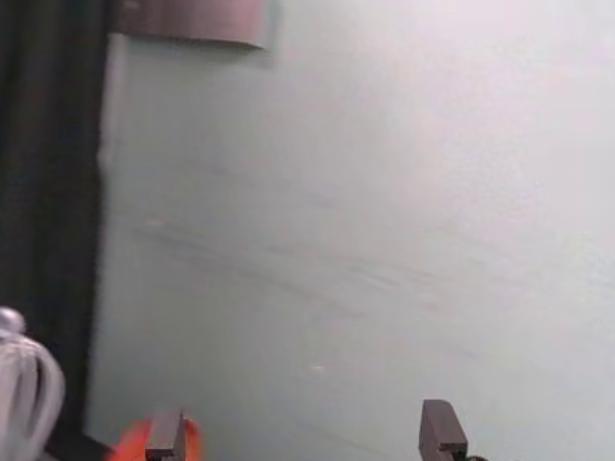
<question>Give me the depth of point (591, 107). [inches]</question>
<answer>It's 27.2 inches away.</answer>
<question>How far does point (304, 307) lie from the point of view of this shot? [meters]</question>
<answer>Its depth is about 0.877 meters.</answer>
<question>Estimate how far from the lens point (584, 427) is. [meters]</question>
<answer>0.739 meters, roughly.</answer>
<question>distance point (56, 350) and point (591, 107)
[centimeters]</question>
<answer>About 90.9 centimeters.</answer>
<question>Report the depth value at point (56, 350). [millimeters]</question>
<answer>About 1019 millimeters.</answer>
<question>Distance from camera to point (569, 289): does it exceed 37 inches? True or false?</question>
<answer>false</answer>
